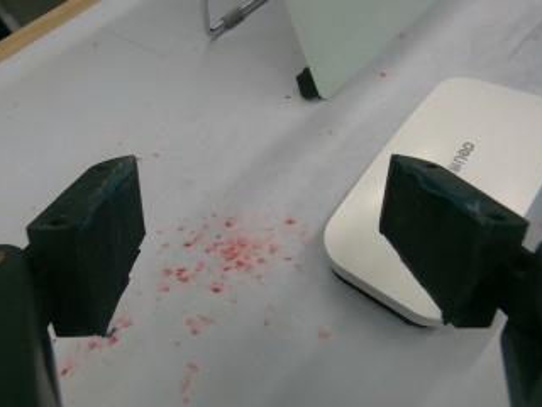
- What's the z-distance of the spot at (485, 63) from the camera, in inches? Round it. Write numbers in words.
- Nine inches
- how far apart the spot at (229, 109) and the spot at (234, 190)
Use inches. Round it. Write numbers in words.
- Three inches
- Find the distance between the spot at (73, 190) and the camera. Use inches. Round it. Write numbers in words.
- Three inches
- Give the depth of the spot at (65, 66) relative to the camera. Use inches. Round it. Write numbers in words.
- Twelve inches
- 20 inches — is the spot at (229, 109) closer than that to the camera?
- Yep
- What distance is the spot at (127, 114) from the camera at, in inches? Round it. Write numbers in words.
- Ten inches
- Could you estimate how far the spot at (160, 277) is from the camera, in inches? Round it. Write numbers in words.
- Seven inches
